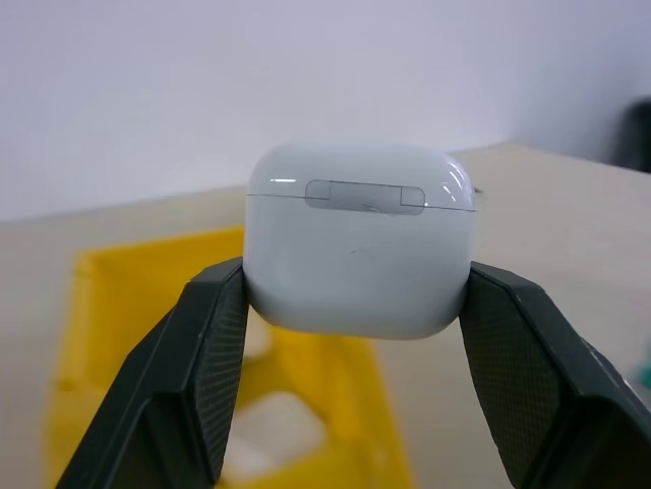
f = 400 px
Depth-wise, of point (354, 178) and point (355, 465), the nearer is point (354, 178).
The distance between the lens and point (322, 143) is nine centimetres.
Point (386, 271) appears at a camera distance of nine centimetres.
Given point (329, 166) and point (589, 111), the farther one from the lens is point (589, 111).
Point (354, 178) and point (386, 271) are two centimetres apart.
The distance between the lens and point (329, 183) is nine centimetres.
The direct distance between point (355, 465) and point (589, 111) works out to one hundred one centimetres.
